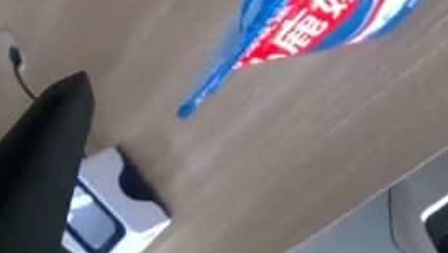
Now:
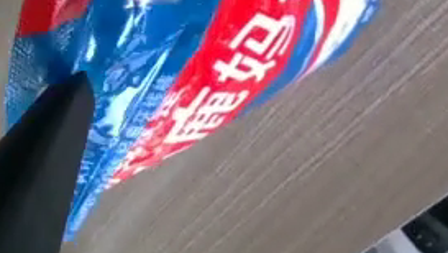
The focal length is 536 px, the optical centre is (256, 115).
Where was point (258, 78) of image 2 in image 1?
[335, 14]
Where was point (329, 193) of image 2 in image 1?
[370, 134]
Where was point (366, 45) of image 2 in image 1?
[410, 25]
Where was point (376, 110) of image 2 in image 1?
[411, 73]
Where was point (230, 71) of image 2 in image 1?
[320, 2]
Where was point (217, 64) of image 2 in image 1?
out of view
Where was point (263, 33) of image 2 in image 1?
out of view
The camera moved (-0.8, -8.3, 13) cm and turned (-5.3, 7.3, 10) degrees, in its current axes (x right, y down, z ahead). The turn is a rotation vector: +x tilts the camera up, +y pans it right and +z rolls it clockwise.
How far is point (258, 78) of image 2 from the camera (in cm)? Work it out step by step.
Match in image 1: (335, 14)
Lens distortion: small
With the camera's turn undone = (335, 14) rotated by (5.3, -7.3, -10) degrees = (244, -44)
Disparity in y = -44 − 78 = -122 px
Pixels from centre = -44 − 115 = -159 px
Depth = (focal length × move down − pixels from centre × move ahead) / disparity = (536 × (-8.3) − (-159) × 13) / (-122) = (-4448.8 − (-2067)) / (-122) = -2381.8 / (-122) = 19.5 cm
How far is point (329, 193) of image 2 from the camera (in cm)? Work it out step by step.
Match in image 1: (370, 134)
Lens distortion: small
With the camera's turn undone = (370, 134) rotated by (5.3, -7.3, -10) degrees = (298, 71)
Disparity in y = 71 − 193 = -122 px
Pixels from centre = 71 − 115 = -44 px
Depth = (focal length × move down − pixels from centre × move ahead) / disparity = (536 × (-8.3) − (-44) × 13) / (-122) = (-4448.8 − (-572)) / (-122) = -3876.8 / (-122) = 31.8 cm
